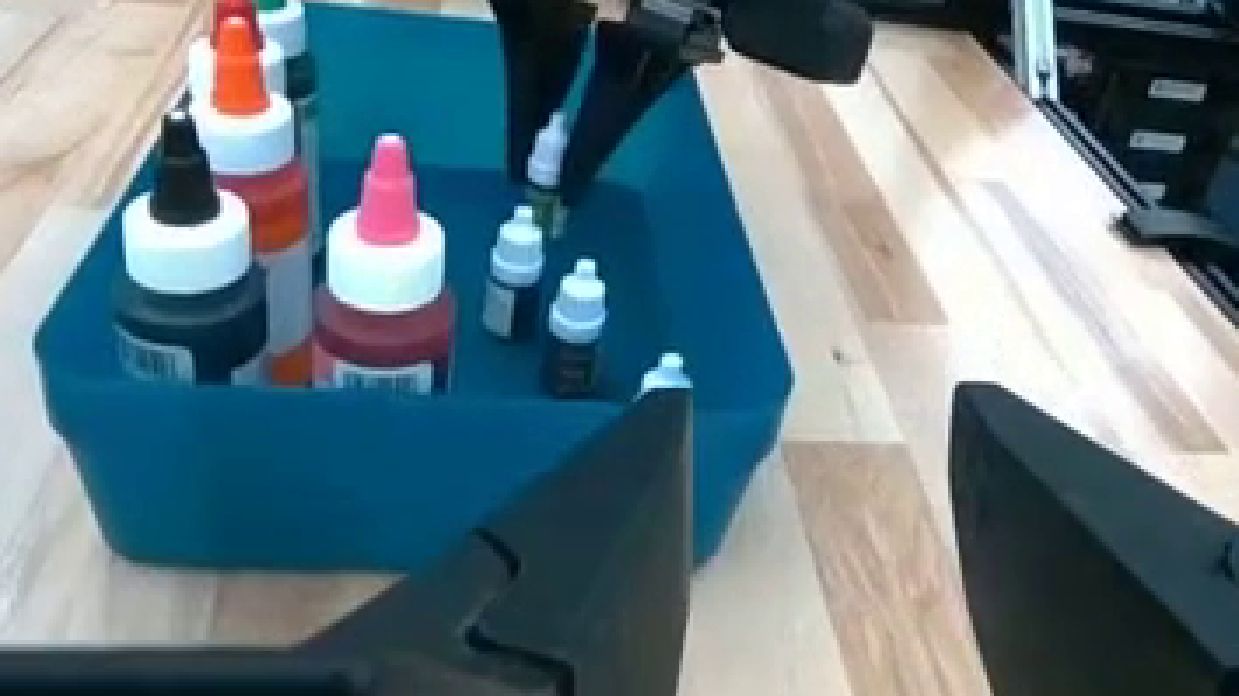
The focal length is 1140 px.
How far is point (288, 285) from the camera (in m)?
0.337
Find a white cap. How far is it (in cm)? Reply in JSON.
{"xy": [180, 257], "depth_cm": 26.2}
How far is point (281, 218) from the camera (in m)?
0.323
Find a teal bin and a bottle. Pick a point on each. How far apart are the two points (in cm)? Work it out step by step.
Teal bin: at (243, 477), depth ≈ 28.2 cm
Bottle: at (383, 306), depth ≈ 27.1 cm
Difference in the image plane ≈ 5.8 cm
Depth difference = 28.2 - 27.1 = 1.1 cm
Total distance = √(difference in the image plane² + depth difference²) = √(5.8² + 1.1²) = 5.9 cm
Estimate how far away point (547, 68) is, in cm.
41.4
